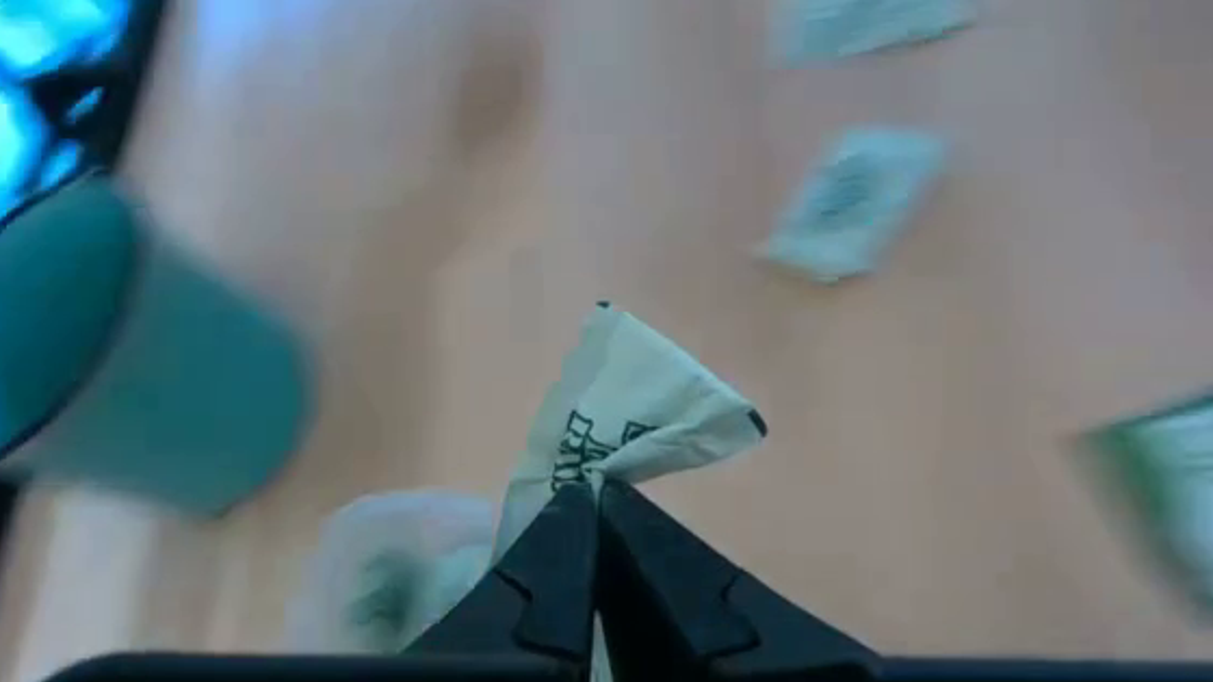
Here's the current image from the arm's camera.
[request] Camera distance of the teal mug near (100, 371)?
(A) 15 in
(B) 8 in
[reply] (B) 8 in
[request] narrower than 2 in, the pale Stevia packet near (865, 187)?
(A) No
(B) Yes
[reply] (B) Yes
